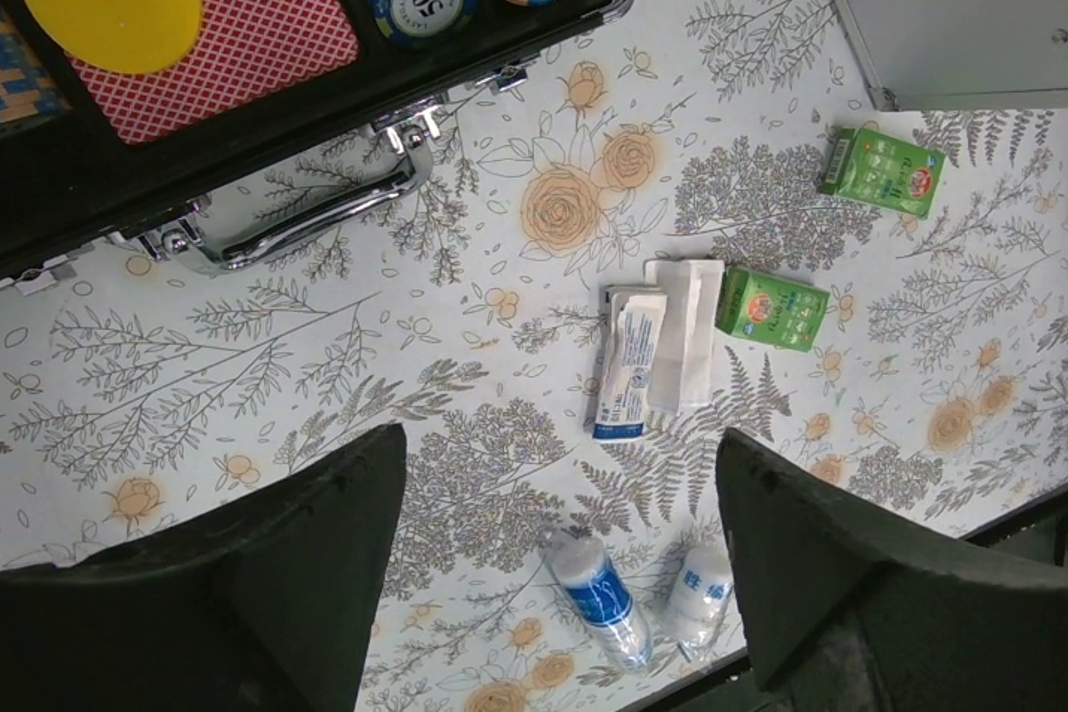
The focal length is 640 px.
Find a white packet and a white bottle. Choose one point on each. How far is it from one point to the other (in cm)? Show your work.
White packet: at (691, 278), depth ≈ 32.3 cm
White bottle: at (582, 566), depth ≈ 34.5 cm
Gap across the image ≈ 16.1 cm
Depth gap = 34.5 - 32.3 = 2.2 cm
Total distance = √(gap across the image² + depth gap²) = √(16.1² + 2.2²) = 16.2 cm
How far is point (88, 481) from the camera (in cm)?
27.8
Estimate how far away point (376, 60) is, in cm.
23.9
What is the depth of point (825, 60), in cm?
32.2
